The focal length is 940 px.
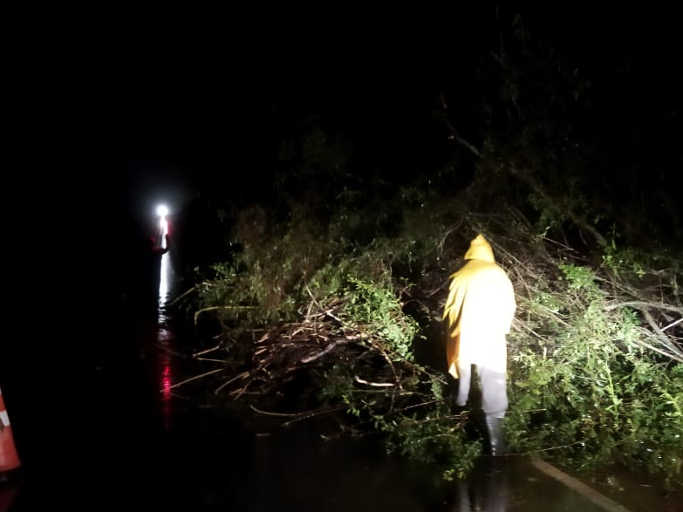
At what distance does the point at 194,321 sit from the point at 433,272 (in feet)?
18.9

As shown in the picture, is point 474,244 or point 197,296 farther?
point 197,296

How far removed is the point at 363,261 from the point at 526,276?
176cm

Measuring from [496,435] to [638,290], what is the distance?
197cm

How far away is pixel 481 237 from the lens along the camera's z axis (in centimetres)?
753

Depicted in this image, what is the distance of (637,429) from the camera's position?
7.03m

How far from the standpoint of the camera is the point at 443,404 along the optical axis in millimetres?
8207

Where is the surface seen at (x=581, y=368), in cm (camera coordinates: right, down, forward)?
(206, 97, 794)

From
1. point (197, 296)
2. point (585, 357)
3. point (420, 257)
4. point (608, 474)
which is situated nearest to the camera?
point (608, 474)

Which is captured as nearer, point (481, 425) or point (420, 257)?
point (481, 425)

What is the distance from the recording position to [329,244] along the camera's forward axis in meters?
10.4

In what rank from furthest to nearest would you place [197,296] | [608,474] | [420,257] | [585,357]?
[197,296], [420,257], [585,357], [608,474]

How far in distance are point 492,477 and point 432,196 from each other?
11.0ft

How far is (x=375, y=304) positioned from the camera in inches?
376

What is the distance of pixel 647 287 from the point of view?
8092 mm

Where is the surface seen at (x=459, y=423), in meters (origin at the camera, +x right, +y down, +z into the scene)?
(0.98, 1.39, 7.69)

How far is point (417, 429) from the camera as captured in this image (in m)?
7.59

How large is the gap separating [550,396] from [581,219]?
5.09ft

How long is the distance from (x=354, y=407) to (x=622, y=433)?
255 cm

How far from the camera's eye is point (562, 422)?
756 centimetres

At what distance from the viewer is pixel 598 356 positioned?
783cm

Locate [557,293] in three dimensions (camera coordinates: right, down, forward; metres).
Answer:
(1.93, 0.33, 8.27)

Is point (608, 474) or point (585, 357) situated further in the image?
point (585, 357)
